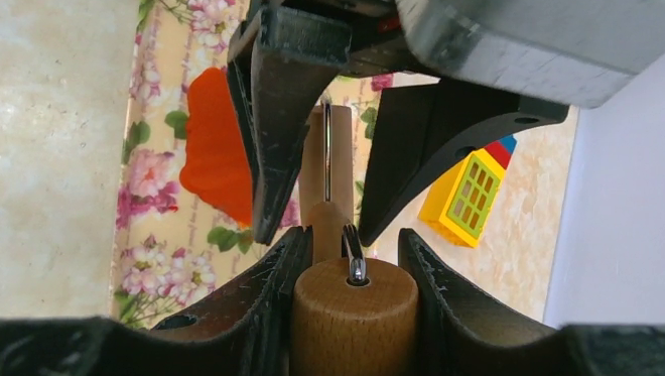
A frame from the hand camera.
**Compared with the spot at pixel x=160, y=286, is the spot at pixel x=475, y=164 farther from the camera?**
Yes

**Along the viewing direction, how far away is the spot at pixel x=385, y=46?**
The distance between the camera and the spot at pixel x=385, y=46 comes out to 127 mm.

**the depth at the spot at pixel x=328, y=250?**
From the lens, the spot at pixel x=328, y=250 is about 154 mm away.

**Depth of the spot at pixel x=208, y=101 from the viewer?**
The distance between the camera and the spot at pixel x=208, y=101 comes out to 325 mm.

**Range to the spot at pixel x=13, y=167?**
From where the picture was taken, the spot at pixel x=13, y=167 is about 274 mm away.

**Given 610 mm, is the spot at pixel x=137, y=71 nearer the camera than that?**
Yes

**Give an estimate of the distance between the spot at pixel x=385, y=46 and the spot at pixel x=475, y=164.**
The spot at pixel x=385, y=46 and the spot at pixel x=475, y=164 sit about 340 mm from each other.

